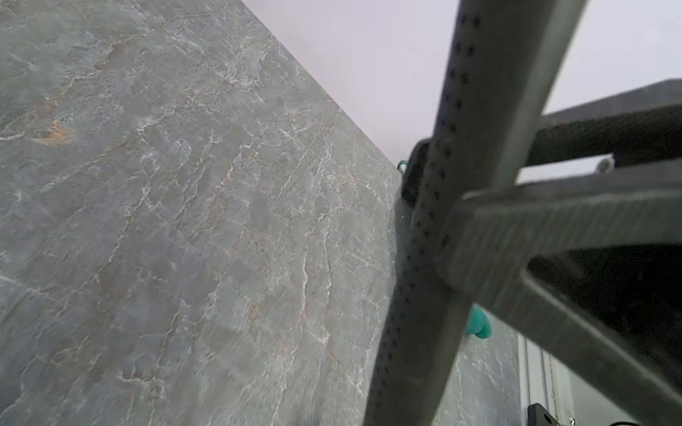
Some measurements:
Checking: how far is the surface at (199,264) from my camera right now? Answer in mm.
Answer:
233 millimetres.
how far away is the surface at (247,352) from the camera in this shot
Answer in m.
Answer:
0.222 metres.
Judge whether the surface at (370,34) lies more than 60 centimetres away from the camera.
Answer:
Nope.
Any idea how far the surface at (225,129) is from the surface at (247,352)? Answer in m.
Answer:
0.172 metres.
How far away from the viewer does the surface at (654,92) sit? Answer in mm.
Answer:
87 millimetres.
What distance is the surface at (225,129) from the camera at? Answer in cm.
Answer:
32.0 centimetres.
